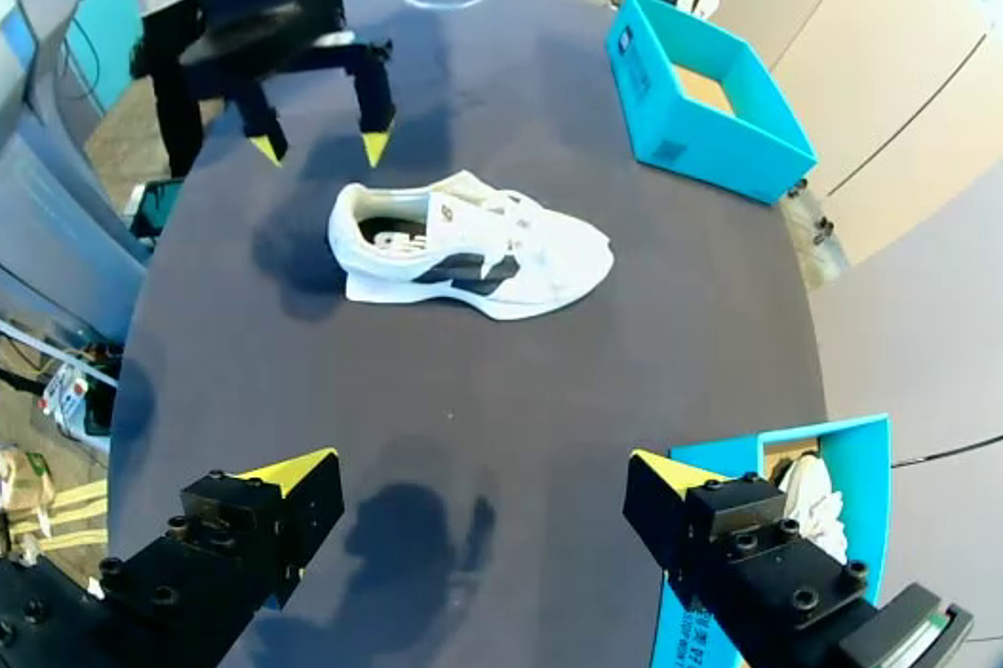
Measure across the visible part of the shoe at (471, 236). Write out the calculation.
Real span ≈ 12.3 cm
Edges: (462, 302), (479, 180)
Apparent span = √((479 − 462)² + (302 − 180)²) = 123 px
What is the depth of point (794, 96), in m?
1.580
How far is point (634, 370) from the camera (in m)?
0.424
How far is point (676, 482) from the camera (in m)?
0.085
